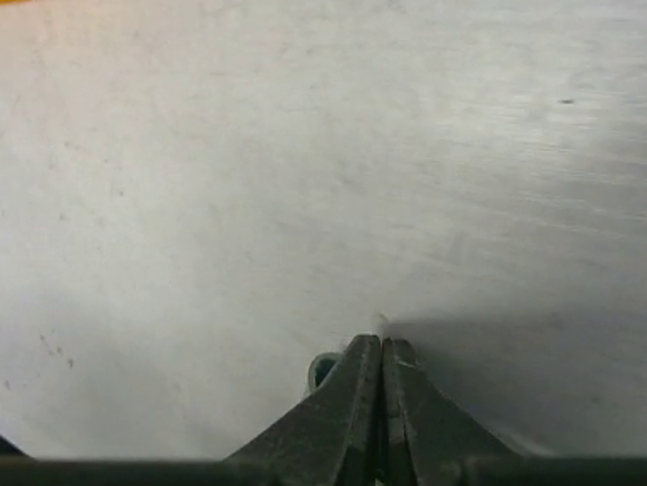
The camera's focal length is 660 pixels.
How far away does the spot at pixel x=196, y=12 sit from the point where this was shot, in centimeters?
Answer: 14.3
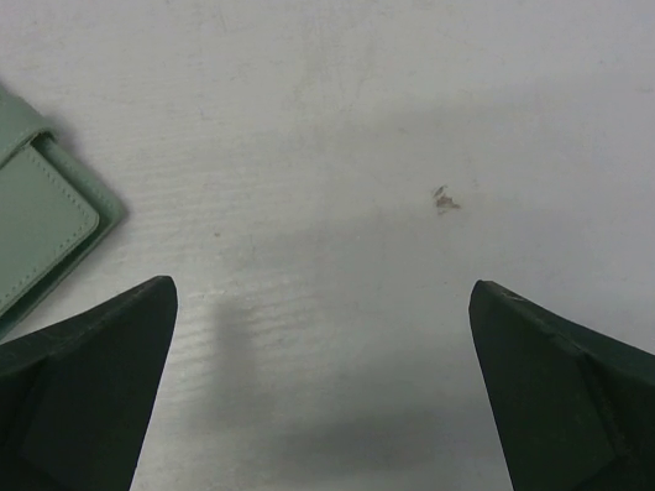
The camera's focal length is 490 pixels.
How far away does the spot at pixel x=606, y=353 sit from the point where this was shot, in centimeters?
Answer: 8.9
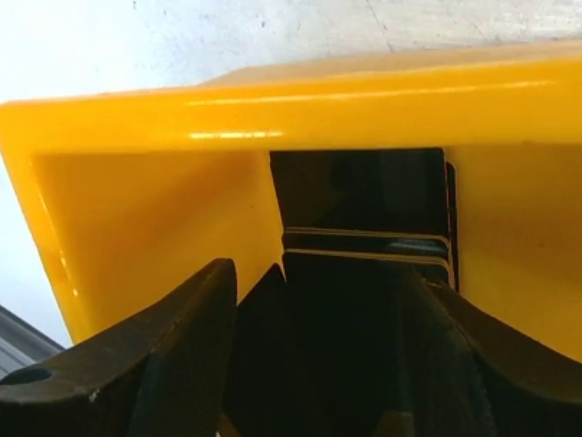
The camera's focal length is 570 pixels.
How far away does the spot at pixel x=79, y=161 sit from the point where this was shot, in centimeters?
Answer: 12.0
